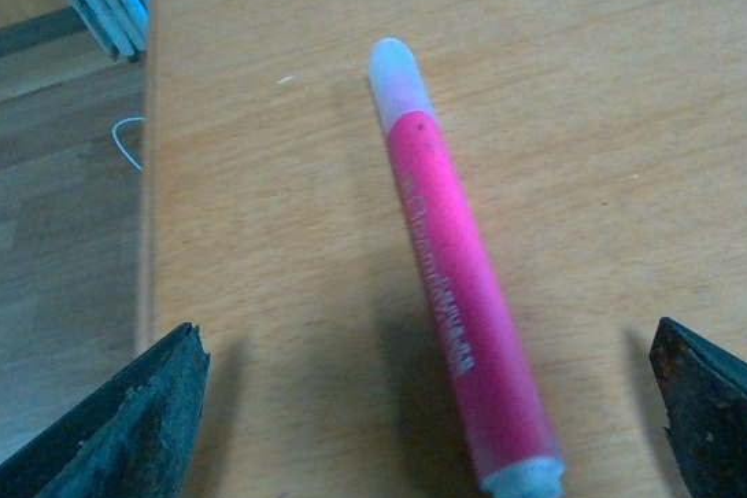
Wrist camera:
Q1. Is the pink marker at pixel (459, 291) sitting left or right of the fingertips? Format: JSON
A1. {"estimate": "right"}

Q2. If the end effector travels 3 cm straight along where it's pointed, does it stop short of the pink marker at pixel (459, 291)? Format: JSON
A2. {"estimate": false}

